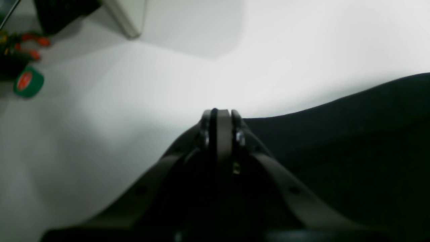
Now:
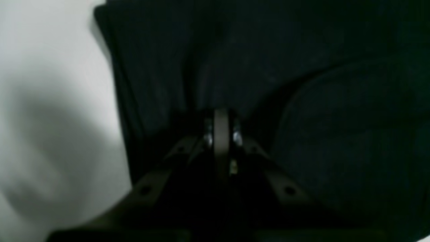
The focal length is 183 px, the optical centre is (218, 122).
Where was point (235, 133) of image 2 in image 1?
on the gripper
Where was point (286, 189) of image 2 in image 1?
on the gripper
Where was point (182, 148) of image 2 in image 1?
on the gripper
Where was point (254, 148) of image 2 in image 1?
on the gripper
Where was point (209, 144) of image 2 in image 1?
on the gripper
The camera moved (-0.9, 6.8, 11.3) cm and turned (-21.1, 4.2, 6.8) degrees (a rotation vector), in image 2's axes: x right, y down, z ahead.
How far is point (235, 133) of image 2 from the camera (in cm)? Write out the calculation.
Same point in image 1: it moves with the camera, so can't triangulate
Depth ≈ 9.8 cm
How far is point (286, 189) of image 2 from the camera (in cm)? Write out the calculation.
Same point in image 1: it moves with the camera, so can't triangulate
Depth ≈ 6.4 cm
